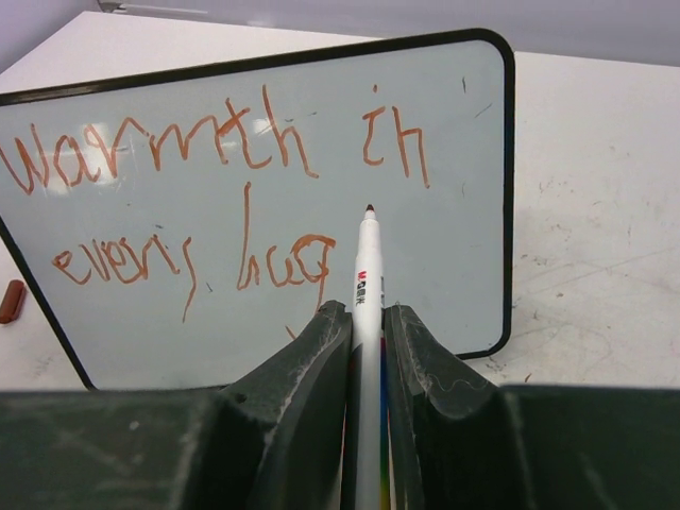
<question>How far from pixel [378, 346] is pixel [73, 67] (centimeters)?</question>
<answer>75.2 centimetres.</answer>
<question>Please tell me whether pixel [363, 272] or pixel [190, 135] is farther from the camera.</question>
<answer>Pixel [190, 135].</answer>
<question>the depth at pixel [412, 196] (centimeters)?</question>
<answer>26.1 centimetres.</answer>
<question>Please compute the straight-line distance between pixel [363, 272] and pixel [190, 135]. Report lengths in centimeters.</question>
<answer>15.0 centimetres.</answer>
<question>How much more remote from the camera is pixel [617, 323] than pixel [332, 213] (centimeters)?</question>
<answer>6.7 centimetres.</answer>
<question>Checking: how far is pixel [617, 323] from pixel [332, 213] (centimeters)?</question>
<answer>23.9 centimetres.</answer>
<question>Can you see whether pixel [73, 67] or pixel [378, 346] is farther from the camera?</question>
<answer>Pixel [73, 67].</answer>
